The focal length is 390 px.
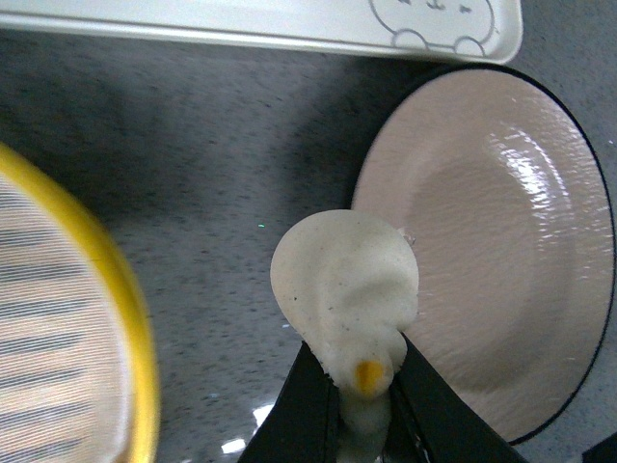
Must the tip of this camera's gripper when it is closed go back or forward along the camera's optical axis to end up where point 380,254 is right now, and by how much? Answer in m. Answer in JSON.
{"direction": "back", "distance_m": 0.019}

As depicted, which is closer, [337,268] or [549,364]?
[337,268]

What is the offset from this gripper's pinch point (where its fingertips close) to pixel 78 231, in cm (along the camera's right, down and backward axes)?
(-8.0, -2.0, -1.3)

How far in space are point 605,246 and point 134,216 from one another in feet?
0.992

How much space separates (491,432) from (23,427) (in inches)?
6.28

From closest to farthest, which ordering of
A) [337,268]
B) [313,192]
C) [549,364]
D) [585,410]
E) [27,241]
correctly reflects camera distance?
[337,268]
[27,241]
[313,192]
[549,364]
[585,410]

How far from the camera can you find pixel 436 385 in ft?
0.230

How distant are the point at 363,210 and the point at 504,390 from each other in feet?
0.498

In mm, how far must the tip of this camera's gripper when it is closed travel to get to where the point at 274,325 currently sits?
112

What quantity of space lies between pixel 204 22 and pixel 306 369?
186mm

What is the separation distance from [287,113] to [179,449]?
7.14 inches

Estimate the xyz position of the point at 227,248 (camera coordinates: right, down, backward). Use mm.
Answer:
(-41, 6, -195)

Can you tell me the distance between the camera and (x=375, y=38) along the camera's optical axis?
23.9 cm

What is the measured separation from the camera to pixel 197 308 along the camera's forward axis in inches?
7.44

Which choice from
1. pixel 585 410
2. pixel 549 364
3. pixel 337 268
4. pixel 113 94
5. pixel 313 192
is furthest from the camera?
pixel 585 410

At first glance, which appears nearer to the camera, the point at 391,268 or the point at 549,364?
the point at 391,268

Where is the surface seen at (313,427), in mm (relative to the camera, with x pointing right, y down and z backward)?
(1, 30, -61)

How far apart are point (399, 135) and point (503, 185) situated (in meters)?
0.103

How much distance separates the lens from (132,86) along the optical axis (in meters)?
0.178

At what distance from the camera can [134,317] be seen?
0.408 ft

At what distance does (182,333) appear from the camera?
186 millimetres

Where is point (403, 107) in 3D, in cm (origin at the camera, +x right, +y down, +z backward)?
(4.8, -6.5, -19.1)

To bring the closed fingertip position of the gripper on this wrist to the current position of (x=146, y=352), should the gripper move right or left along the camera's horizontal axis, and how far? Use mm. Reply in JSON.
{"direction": "left", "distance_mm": 64}

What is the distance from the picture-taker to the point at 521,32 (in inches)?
11.00

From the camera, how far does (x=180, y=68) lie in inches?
7.41

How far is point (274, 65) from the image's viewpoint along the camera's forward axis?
211 millimetres

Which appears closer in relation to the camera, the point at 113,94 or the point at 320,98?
the point at 113,94
